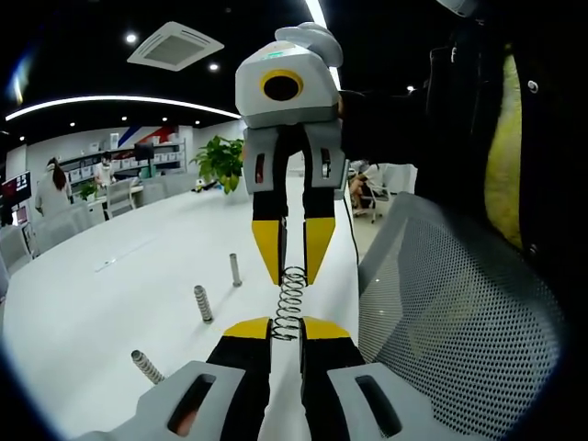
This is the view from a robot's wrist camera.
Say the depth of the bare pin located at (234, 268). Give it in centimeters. roughly 30.3 centimeters
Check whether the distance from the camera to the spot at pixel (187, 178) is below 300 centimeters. yes
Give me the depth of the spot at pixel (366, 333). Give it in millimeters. roughly 223 millimeters
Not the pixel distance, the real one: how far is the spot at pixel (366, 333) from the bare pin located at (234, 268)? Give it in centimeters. roughly 22.4 centimeters
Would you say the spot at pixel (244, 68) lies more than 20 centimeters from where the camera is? no
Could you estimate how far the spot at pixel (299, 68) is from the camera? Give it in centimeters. roughly 9.3 centimeters
